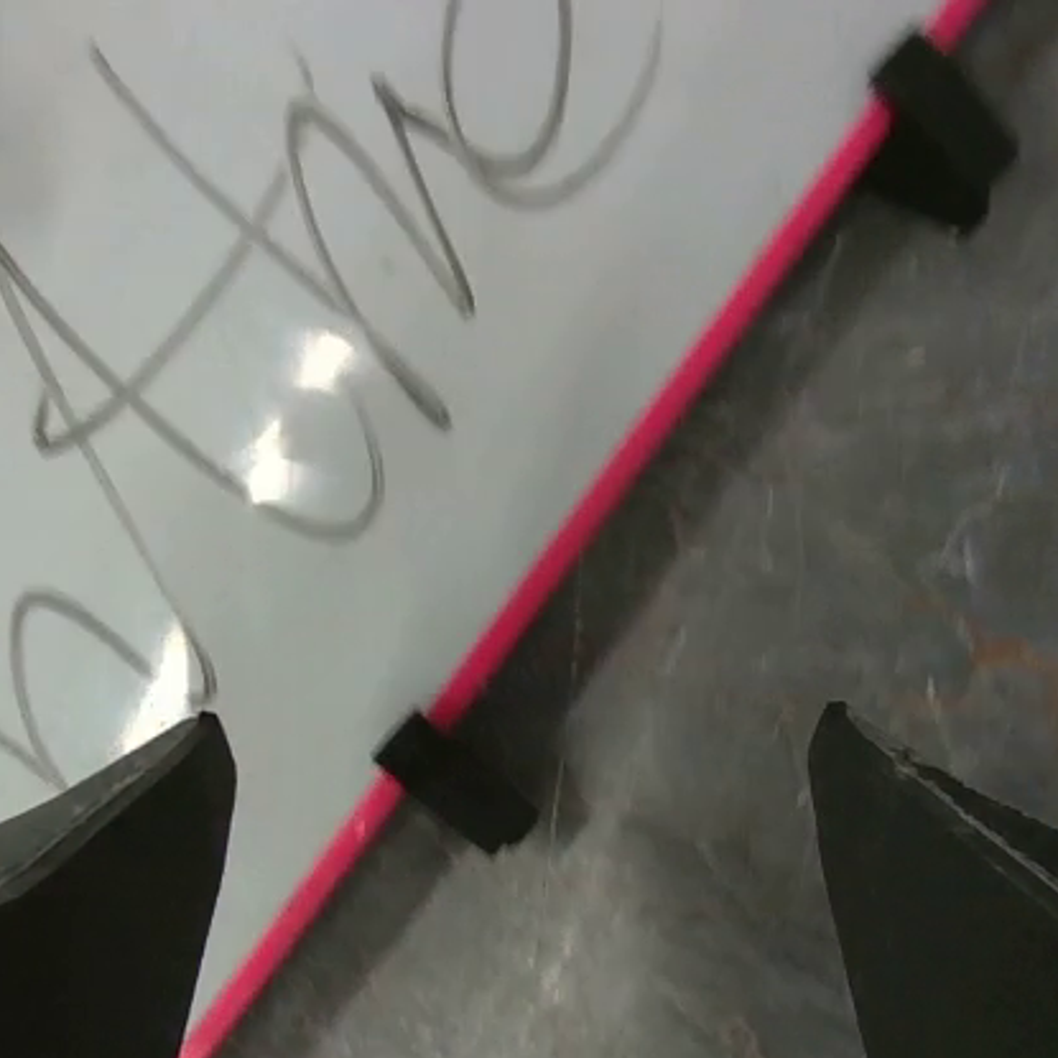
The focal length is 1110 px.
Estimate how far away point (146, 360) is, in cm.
19.4
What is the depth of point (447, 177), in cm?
19.4
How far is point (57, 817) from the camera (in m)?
0.105
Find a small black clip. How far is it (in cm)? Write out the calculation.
Pixel: (947, 154)
Edges: (898, 204), (965, 77)
Span in the image = √((965 − 898)² + (204 − 77)²) = 144 px
Physical span ≈ 2.7 cm
Distance = focal length × physical span ÷ span in the image = 1110 × 2.7 ÷ 144 = 20.8 cm
